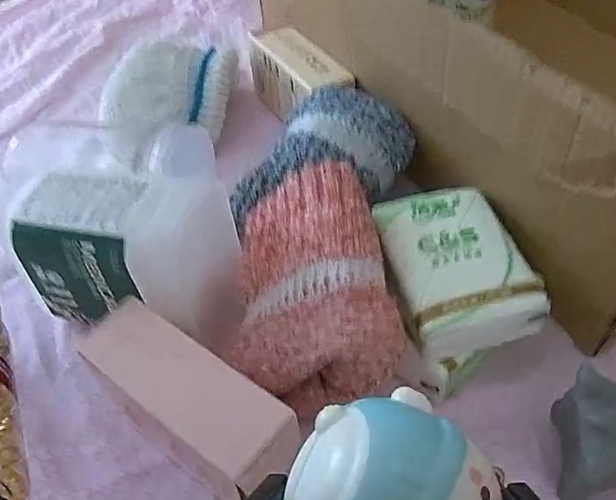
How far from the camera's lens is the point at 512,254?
0.22m

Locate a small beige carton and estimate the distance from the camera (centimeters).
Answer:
[294, 69], 31.7 centimeters

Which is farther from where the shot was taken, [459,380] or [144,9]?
[144,9]

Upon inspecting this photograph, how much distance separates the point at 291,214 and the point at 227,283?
0.112 ft

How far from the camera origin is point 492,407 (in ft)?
0.73

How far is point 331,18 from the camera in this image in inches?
11.93

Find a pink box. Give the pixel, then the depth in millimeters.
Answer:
(187, 394), 194 millimeters

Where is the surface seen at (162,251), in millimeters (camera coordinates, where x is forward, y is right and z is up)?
(208, -48, 0)

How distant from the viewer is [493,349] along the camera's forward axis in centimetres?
23.4

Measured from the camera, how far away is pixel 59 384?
24.9cm

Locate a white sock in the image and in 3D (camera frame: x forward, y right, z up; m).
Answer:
(166,82), at (0.324, -0.074, 0.088)

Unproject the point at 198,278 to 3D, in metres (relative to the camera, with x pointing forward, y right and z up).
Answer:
(0.224, -0.038, -0.009)

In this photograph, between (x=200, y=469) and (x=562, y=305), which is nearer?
(x=200, y=469)

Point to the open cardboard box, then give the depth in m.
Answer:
[595,130], 0.179 m

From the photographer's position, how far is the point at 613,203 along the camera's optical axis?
0.611ft

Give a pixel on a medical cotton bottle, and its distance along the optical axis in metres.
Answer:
(135,253), 0.208 metres

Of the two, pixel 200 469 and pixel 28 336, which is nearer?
pixel 200 469

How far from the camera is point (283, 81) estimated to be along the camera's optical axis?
330mm

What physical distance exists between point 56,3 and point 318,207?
0.43 meters

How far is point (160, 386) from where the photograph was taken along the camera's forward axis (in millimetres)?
198

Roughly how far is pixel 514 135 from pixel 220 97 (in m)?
0.17

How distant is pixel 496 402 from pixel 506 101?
0.355 feet
